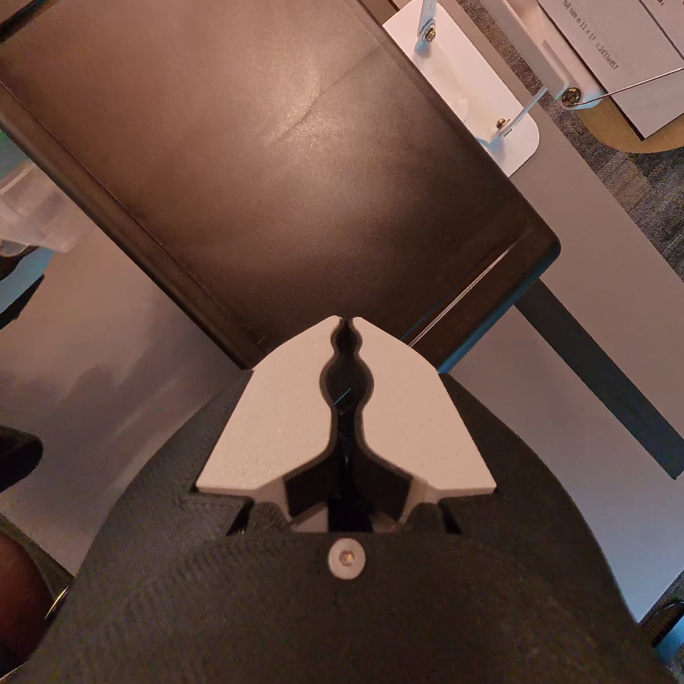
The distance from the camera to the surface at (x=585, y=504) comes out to 392 mm.
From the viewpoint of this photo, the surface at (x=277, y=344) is 144 mm away.
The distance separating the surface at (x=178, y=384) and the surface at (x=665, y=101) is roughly 459 mm.
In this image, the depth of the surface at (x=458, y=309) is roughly 153 mm.
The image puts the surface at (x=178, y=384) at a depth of 346 mm.
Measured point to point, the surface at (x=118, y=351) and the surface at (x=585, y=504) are 587 mm apart.
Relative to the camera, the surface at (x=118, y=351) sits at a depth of 339 mm.
